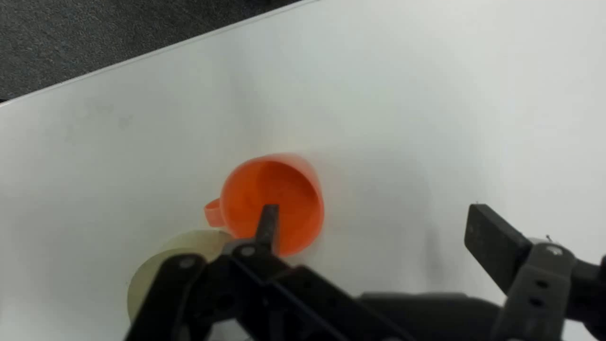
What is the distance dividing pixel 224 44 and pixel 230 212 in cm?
10.0

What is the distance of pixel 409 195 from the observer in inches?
8.46

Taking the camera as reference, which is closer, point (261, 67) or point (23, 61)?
point (261, 67)

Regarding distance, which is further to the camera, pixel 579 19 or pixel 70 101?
pixel 70 101

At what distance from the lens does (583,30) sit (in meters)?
0.18

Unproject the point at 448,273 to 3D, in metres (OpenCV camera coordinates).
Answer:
(0.093, 0.066, 0.224)

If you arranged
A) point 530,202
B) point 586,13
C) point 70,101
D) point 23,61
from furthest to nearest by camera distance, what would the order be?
point 23,61 > point 70,101 > point 530,202 > point 586,13

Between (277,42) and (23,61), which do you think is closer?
(277,42)

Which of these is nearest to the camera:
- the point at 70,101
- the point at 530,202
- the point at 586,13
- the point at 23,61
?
the point at 586,13

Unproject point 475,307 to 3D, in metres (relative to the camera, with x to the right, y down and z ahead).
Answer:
(0.045, 0.036, 0.092)

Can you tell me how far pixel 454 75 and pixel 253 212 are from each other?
0.14 m

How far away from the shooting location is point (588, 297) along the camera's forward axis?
0.11 m

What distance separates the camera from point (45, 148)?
0.25 metres

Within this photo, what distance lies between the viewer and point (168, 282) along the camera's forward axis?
9.9 centimetres

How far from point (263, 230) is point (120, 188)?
166 mm

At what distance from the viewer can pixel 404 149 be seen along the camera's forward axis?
0.21 meters

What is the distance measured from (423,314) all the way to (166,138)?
7.72 inches

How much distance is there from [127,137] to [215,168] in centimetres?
6.4

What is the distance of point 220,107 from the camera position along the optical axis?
0.717ft

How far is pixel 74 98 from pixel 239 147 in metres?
0.12

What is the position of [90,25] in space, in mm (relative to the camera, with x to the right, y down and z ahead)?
(-631, -429, 1028)

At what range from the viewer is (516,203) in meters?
0.20

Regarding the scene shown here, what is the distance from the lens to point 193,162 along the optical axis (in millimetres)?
233
